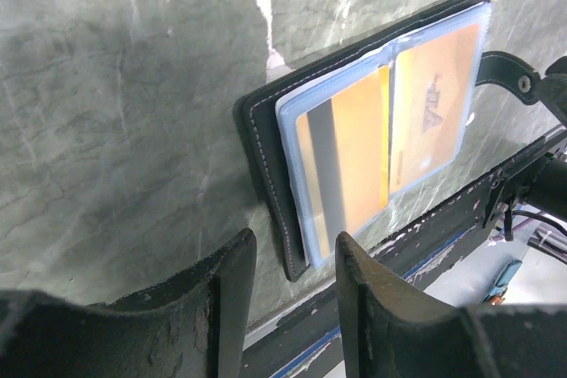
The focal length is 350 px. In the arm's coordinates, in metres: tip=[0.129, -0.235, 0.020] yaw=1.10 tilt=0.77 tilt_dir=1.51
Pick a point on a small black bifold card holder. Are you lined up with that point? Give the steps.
Small black bifold card holder: pixel (504, 71)
Where the gripper would land if lowered vertically: (283, 226)
Offset right in the image ~ 0.158 m
Offset up in the image ~ 0.044 m
Image right, in the arm's axes = (cos(yaw), sin(yaw)) = (cos(1.10), sin(1.10)) = (0.454, 0.891)
Image up, in the arm's axes = (-sin(yaw), cos(yaw)) = (-0.891, 0.454)
Move = offset right * image right + offset up * image up = 0.158 * (0.454, 0.891) + 0.044 * (-0.891, 0.454) = (0.033, 0.161) m
Target = tip + move = (0.129, -0.235) + (0.033, 0.161) = (0.162, -0.074) m
Distance to move = sqrt(0.033**2 + 0.161**2) = 0.164 m
Lined up (within 0.02 m)? 0.164 >= 0.02, so no
